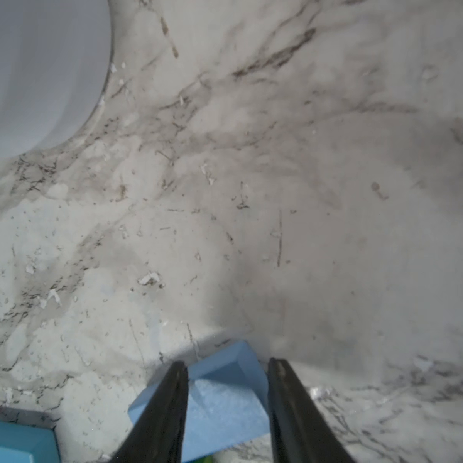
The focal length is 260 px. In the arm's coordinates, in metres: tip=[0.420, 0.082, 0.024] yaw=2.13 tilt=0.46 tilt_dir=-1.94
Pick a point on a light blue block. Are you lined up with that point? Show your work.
Light blue block: pixel (222, 401)
Where the gripper would land: (224, 377)
Gap right in the image ~ 0.000 m
Gap up in the image ~ -0.008 m
Image right, in the arm's axes = (cos(yaw), sin(yaw)) = (cos(2.13), sin(2.13)) = (-0.531, 0.848)
Image up, in the arm's axes = (-sin(yaw), cos(yaw)) = (-0.848, -0.531)
Move = gap right * image right + gap up * image up = 0.000 * (-0.531, 0.848) + (-0.008) * (-0.848, -0.531) = (0.007, 0.004) m
Goal = tip + move = (0.420, 0.082) + (0.007, 0.004) = (0.427, 0.086) m
Length of the move = sqrt(0.007**2 + 0.004**2) = 0.008 m
Lined up (within 0.02 m)? 0.008 < 0.02, so yes
